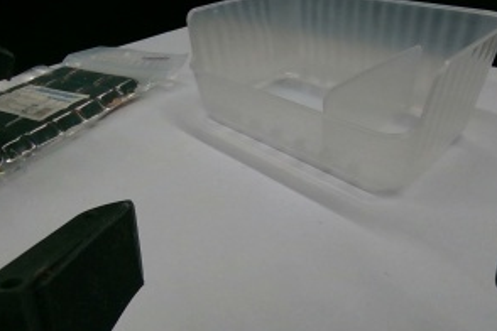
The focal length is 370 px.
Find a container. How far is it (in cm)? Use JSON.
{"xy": [350, 90], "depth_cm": 25.5}
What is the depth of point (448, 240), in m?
0.219
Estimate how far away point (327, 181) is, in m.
0.268
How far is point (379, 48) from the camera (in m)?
0.334
